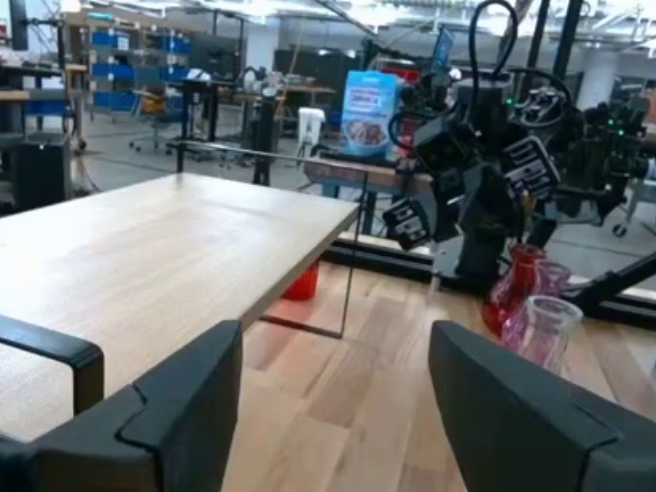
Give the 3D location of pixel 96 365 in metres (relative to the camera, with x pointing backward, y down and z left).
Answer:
(-0.130, 0.031, 0.060)

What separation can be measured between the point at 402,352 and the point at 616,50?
4819 mm

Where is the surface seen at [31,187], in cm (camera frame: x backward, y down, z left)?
(-278.8, -33.1, 166.7)

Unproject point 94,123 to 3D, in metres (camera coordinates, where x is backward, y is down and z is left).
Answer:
(-4.194, -1.023, 1.949)

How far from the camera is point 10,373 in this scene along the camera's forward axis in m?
0.170

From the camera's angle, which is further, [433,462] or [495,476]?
[433,462]

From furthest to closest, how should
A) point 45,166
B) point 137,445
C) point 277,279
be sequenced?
point 45,166
point 277,279
point 137,445

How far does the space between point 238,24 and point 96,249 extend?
422.4 cm

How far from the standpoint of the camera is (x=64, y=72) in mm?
3310

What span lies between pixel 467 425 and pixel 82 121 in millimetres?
4593

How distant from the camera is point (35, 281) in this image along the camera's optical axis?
0.244 meters

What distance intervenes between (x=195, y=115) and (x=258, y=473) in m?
3.973

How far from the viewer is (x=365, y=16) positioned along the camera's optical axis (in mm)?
3995

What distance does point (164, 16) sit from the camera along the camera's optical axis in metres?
4.108

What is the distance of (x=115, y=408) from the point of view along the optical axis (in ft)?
0.216

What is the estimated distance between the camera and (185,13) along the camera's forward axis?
13.466 feet

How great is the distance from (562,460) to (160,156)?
4071 mm

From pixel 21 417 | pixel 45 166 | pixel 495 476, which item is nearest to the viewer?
pixel 495 476

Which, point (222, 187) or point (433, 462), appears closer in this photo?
point (433, 462)

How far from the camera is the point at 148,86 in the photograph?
4178mm

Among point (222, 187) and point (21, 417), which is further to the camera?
point (222, 187)

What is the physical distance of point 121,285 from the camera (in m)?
0.254

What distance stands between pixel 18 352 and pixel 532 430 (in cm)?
18.2
